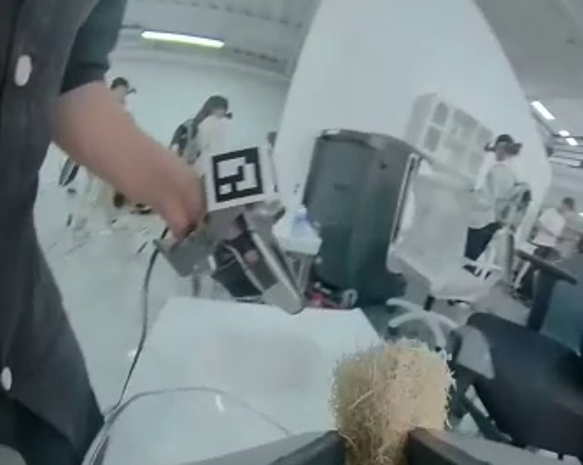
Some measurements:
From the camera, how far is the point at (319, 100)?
The camera is 1.859 meters from the point at (319, 100).
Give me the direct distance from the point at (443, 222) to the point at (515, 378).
Close to 0.889 meters.
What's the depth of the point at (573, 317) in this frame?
0.649 meters from the camera.
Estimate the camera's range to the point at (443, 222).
Close to 1.143 meters.
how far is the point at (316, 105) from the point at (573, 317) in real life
I'd say 1.968 meters.
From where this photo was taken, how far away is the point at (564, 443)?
I'd estimate 0.211 meters.
